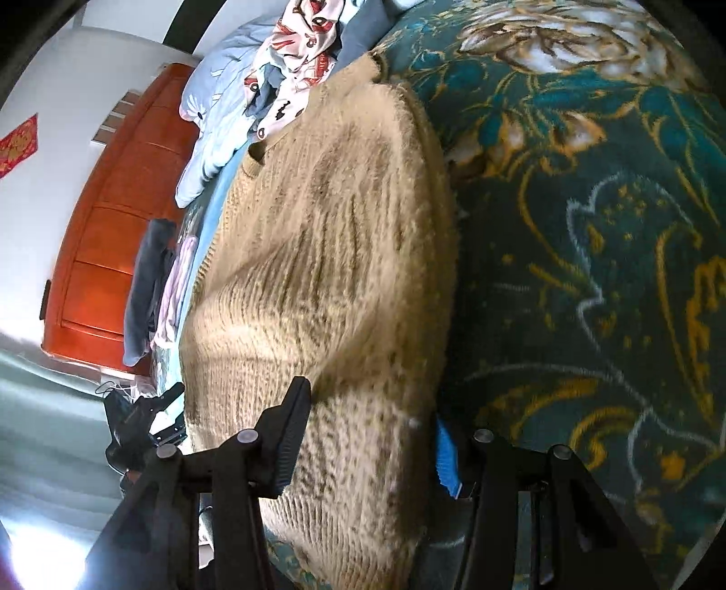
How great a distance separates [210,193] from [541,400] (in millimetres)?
953

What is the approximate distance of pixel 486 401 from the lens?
10.0 centimetres

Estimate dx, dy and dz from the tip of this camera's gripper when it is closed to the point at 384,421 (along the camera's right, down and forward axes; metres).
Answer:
(0.007, 0.005, -0.029)

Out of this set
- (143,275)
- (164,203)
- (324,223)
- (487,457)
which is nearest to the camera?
(487,457)

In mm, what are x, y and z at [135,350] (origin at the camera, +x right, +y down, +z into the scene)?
(-580, 100, 535)

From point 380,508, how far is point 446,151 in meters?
0.186

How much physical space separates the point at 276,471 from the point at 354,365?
0.058 metres

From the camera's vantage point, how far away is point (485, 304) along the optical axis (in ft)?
0.356

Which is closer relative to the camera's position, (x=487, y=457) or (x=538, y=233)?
(x=487, y=457)

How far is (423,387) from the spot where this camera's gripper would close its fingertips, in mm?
38

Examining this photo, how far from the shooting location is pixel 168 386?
596 mm

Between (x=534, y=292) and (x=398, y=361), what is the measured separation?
0.061 metres

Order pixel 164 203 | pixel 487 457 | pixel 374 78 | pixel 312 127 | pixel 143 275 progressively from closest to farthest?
1. pixel 487 457
2. pixel 374 78
3. pixel 312 127
4. pixel 143 275
5. pixel 164 203

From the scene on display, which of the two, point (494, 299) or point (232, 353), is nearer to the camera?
point (494, 299)

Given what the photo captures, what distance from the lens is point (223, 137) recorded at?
0.627 meters

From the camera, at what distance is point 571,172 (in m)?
0.085

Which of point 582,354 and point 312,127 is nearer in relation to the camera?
point 582,354

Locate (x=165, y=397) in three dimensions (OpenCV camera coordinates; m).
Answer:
(-0.272, 0.119, 0.304)

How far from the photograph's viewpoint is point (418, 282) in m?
0.106

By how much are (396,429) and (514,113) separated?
0.565ft

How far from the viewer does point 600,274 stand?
74 mm

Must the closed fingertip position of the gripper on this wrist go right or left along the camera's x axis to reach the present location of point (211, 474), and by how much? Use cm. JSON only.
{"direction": "left", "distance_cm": 4.6}

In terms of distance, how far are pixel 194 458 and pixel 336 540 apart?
0.088m

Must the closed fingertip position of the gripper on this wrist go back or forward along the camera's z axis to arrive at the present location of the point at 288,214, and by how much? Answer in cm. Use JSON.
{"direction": "forward", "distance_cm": 9.4}

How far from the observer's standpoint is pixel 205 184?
2.703 feet

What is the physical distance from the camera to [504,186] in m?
0.110

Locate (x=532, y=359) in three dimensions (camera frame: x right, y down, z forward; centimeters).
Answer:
(6.4, 1.8, 9.0)
